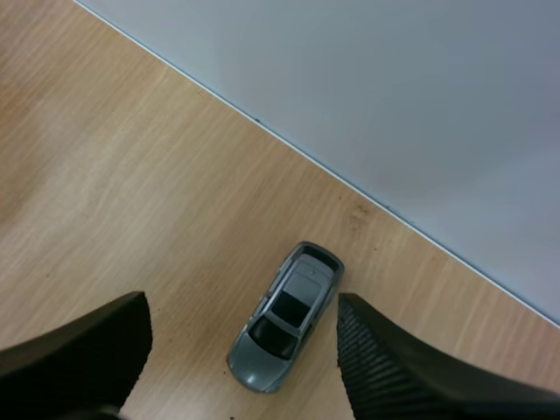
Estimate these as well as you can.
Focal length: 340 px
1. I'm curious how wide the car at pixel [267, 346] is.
2.4 cm.
